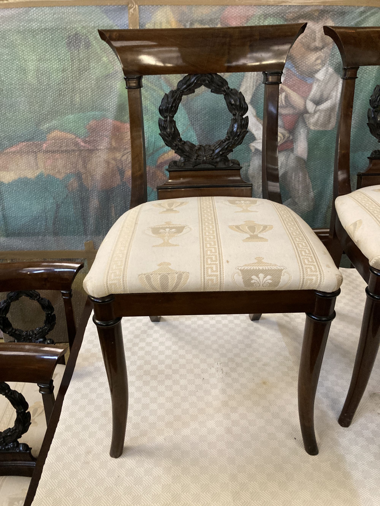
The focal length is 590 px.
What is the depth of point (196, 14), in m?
1.492
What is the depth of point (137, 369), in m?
1.361
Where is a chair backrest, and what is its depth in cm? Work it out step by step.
Position in the image: (208, 64)
Edges: (194, 195), (210, 28)
Apparent size = √((210 − 194)² + (195 − 28)²) = 168 px
Physical size ≈ 36.0 cm
Distance from the camera = focal length × physical size / apparent size = 590 × 36.0 / 168 = 126.4 cm
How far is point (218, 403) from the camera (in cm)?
125.6
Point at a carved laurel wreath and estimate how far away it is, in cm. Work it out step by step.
Position in the image: (207, 149)
Edges: (201, 74), (205, 163)
Apparent size = √((205 − 201)² + (163 − 74)²) = 89 px
Physical size ≈ 19.5 cm
Distance from the camera = focal length × physical size / apparent size = 590 × 19.5 / 89 = 129.3 cm
